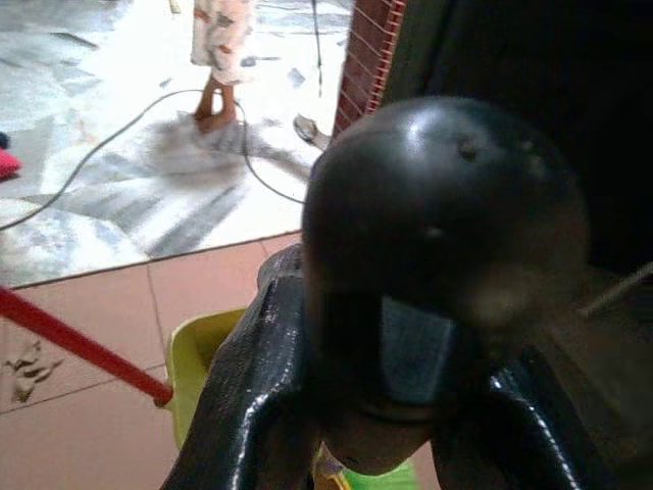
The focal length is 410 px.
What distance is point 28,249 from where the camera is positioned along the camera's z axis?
1.006 meters

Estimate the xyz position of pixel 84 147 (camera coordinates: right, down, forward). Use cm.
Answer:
(-76.0, -29.0, 129.0)

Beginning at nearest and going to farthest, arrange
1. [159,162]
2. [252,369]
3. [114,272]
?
[252,369] → [114,272] → [159,162]

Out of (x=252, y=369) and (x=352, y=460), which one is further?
(x=352, y=460)

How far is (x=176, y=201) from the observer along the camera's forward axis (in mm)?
1187

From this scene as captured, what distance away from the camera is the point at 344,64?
108.0cm

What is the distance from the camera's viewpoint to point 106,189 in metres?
1.181

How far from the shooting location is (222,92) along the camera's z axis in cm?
138.6

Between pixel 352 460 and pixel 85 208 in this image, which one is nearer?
pixel 352 460

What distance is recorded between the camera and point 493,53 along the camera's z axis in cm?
89.7

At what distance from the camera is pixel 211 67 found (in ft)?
4.242

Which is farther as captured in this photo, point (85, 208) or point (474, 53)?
point (85, 208)

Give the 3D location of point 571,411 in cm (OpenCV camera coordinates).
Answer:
(3.7, 2.6, 6.2)

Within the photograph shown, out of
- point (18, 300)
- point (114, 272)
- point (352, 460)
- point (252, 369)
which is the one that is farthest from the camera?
point (114, 272)

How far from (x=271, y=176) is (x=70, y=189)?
0.571m

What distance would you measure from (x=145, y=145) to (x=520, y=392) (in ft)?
4.777

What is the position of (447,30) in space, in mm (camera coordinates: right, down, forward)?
(258, -450, 884)

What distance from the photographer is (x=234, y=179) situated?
128.6 centimetres

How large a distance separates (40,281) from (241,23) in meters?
0.849

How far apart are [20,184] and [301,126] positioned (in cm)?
86.3

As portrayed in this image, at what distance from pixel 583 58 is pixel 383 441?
1.044m

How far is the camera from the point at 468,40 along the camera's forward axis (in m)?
0.888

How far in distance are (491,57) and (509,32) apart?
0.058 meters
